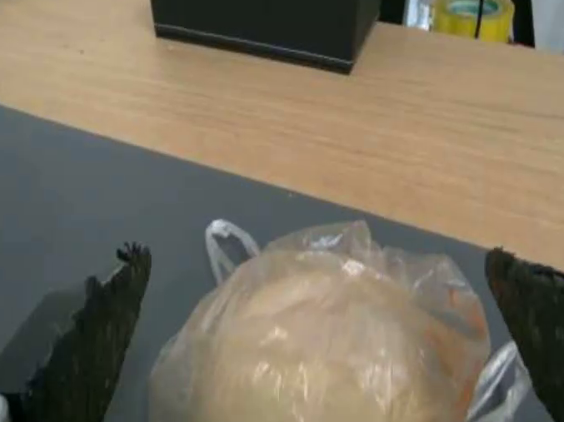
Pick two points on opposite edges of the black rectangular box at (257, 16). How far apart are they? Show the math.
Physical size ~ 21.0 cm
Edges: (153, 16), (376, 16)
Apparent size = 376 - 153 = 223 px
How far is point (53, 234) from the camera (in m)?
0.216
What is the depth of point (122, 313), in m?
0.106
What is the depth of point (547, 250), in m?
0.209
